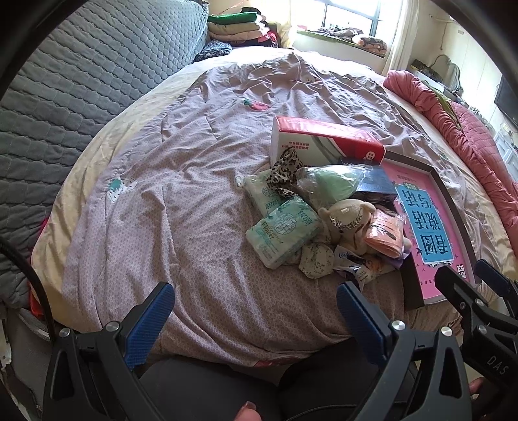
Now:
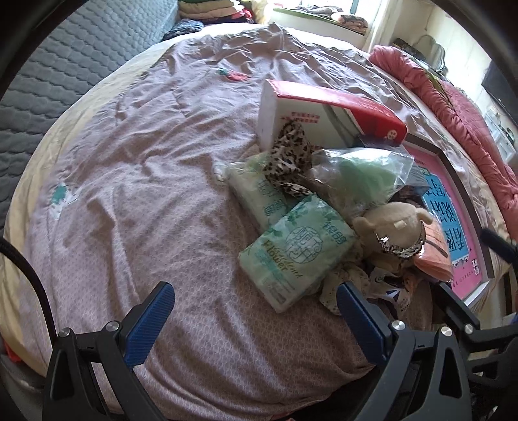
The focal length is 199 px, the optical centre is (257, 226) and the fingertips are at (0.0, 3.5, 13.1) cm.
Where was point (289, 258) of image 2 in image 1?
[275, 231]
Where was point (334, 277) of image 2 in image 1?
[308, 249]
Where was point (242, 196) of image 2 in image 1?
[253, 197]
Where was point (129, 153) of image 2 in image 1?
[174, 163]
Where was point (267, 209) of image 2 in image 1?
[267, 205]
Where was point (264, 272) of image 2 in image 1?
[260, 241]
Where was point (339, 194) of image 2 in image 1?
[316, 197]
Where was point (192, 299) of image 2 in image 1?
[213, 256]
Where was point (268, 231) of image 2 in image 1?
[266, 217]
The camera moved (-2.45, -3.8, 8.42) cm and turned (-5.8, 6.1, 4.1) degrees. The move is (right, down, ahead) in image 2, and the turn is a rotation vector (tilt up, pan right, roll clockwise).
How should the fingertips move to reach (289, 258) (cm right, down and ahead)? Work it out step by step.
Same point in image 1: (275, 231)
Lens distortion: small
Corrected for the turn = (275, 231) rotated by (5.8, -6.1, -4.1) degrees = (253, 210)
Parallax in y = 210 − 258 = -48 px
Pixels from centre = 210 − 226 = -16 px
Depth = (focal length × move down − pixels from centre × move ahead) / parallax = (199 × (-3.8) − (-16) × 8.42) / (-48) = (-756.2 − (-134.72)) / (-48) = -621.48 / (-48) = 12.9 cm
Right of the camera = (x − centre x) × depth / focal length = (289 − 257) × 12.9 / 199 = 2.1 cm
Down from the camera = (y − centre y) × depth / focal length = (258 − 226) × 12.9 / 199 = 2.1 cm
From the fingertips = (right, down, depth) − fingertips = (2.1, 2.1, 12.9) − (0.0, 3.5, 13.1) = (2.1, -1.4, -0.2) cm
Would closing now pinch that exact spot? maybe
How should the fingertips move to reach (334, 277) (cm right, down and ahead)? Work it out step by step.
Same point in image 1: (308, 249)
Lens distortion: small
Corrected for the turn = (308, 249) rotated by (5.8, -6.1, -4.1) degrees = (286, 226)
Parallax in y = 226 − 277 = -51 px
Pixels from centre = 226 − 226 = 0 px
Depth = (focal length × move down − pixels from centre × move ahead) / parallax = (199 × (-3.8) − 0 × 8.42) / (-51) = (-756.2 − 0) / (-51) = -756.2 / (-51) = 14.8 cm
Right of the camera ≈ 6.3 cm
Down from the camera ≈ 4.1 cm
From the fingertips = (right, down, depth) − fingertips = (6.3, 4.1, 14.8) − (0.0, 3.5, 13.1) = (6.3, 0.6, 1.7) cm
Would closing now pinch that exact spot? no
